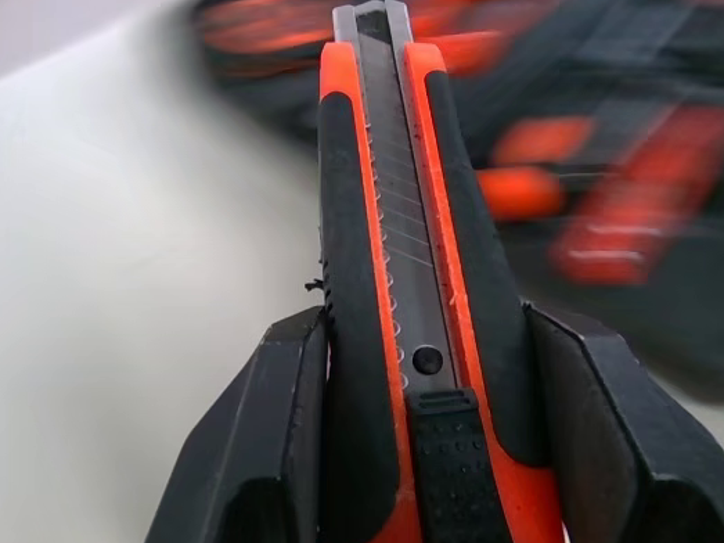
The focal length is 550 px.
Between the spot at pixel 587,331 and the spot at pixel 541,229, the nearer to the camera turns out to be the spot at pixel 587,331.
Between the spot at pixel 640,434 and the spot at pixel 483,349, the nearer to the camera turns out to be the spot at pixel 640,434.
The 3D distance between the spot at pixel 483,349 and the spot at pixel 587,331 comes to 1.6 centimeters.
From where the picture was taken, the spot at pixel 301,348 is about 7.3 centimeters away.
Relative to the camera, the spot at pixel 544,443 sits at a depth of 7.4 centimeters.
